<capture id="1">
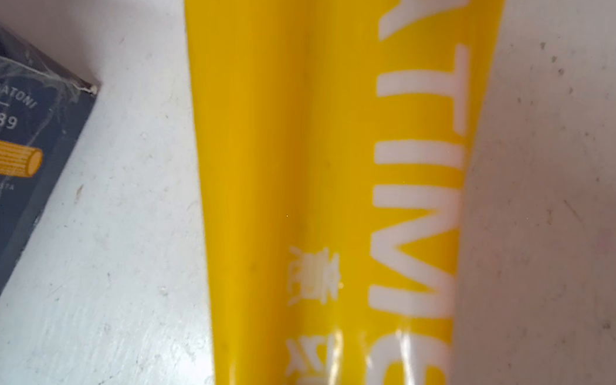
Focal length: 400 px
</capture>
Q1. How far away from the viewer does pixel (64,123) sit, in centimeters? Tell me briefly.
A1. 17.9 cm, roughly.

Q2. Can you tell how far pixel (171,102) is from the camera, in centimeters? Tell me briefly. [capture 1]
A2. Pixel (171,102) sits about 18.0 cm away.

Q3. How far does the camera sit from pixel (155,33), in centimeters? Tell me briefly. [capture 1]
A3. It's about 18.5 cm away.

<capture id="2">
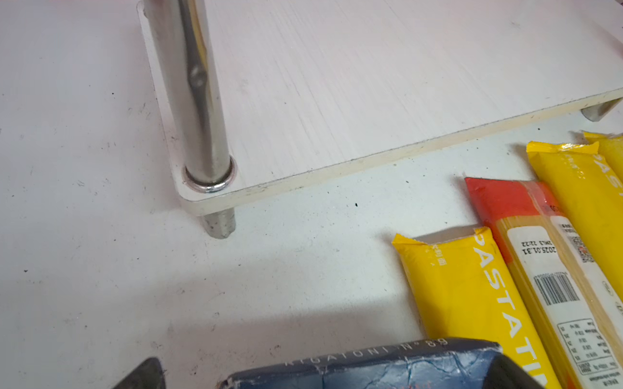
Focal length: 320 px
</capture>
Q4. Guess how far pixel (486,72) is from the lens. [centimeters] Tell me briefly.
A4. It's about 29.4 cm away.

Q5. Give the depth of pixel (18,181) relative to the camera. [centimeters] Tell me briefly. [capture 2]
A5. Around 25.1 cm.

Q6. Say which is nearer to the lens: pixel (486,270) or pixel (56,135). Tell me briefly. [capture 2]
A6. Pixel (486,270).

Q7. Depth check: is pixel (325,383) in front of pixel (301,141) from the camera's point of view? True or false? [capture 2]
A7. True.

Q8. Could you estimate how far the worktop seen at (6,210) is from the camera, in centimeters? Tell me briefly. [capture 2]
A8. It's 23.8 cm away.

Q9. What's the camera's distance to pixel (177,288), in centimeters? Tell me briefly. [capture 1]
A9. Roughly 17.1 cm.

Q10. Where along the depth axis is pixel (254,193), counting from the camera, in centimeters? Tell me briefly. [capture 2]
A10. 20.1 cm from the camera.

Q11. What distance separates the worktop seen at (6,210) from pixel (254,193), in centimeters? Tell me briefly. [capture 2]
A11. About 18.6 cm, straight-line.

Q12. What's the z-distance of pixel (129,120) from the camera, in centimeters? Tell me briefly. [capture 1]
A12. That's 18.5 cm.

